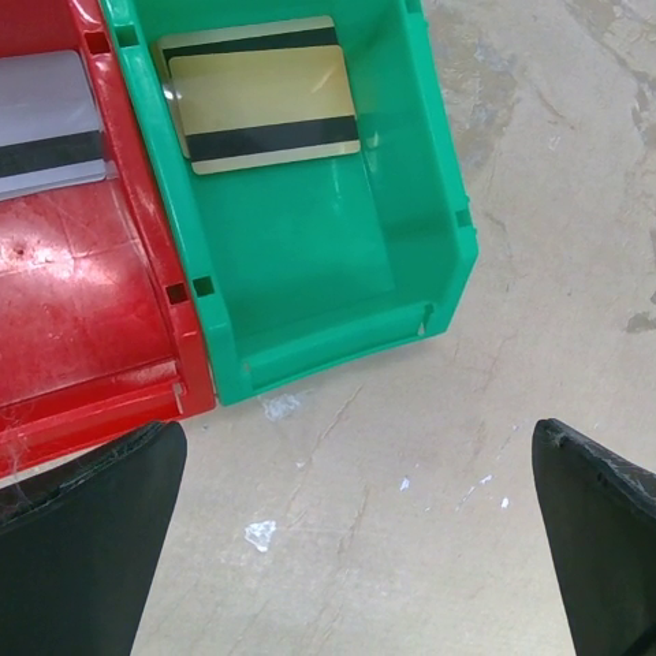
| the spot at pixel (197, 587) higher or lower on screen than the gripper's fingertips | Lower |
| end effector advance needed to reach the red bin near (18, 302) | 0.105 m |
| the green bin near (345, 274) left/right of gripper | Left |
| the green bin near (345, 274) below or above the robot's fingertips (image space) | Above |
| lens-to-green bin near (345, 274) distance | 0.317 m |
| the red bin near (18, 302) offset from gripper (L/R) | Left: 0.157 m |
